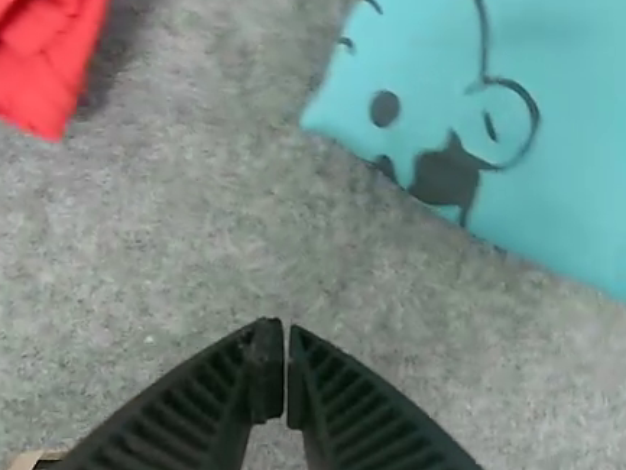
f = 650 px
1. Give me the depth of the folded teal shirt seen at <605, 90>. (Unit: cm) No need to be exact. Write numbers in words.
Nineteen centimetres.
2. Determine whether pixel <425, 256> is located at a distance greater than 40 centimetres from the camera. Return a boolean.
False
3. pixel <210, 35> further than 12 centimetres from cam
Return a boolean.
True
